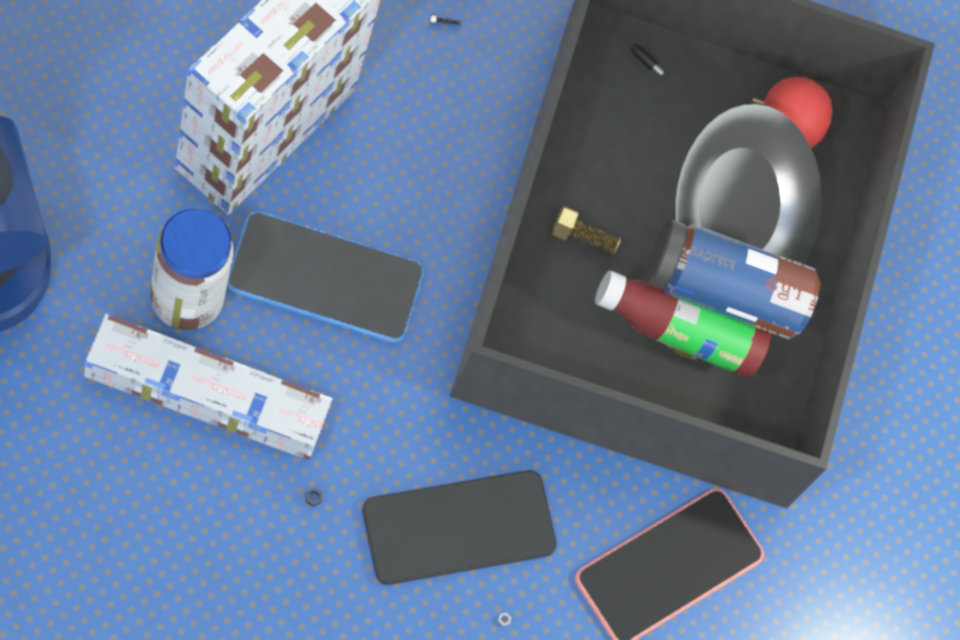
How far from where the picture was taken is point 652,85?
7.821ft

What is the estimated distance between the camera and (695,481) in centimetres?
227.1

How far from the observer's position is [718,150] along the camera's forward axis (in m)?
2.263

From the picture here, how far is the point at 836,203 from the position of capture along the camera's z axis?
93.47 inches

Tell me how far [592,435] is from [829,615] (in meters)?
0.248

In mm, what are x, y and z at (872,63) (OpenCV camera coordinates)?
(342, -224, 2357)

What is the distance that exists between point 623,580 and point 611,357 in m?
0.195

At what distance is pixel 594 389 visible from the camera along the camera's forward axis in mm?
2155

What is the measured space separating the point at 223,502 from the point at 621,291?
14.49 inches

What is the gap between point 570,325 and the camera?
7.534 feet

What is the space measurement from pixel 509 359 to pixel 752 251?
0.220 m

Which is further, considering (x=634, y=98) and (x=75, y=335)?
(x=634, y=98)

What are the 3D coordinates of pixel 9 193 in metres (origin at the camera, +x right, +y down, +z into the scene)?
(-0.357, -0.096, 2.049)

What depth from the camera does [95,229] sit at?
2261 millimetres

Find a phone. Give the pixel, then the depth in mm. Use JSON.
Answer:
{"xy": [458, 527], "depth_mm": 2216}

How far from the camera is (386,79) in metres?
2.349

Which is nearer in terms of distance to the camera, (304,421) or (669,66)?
(304,421)
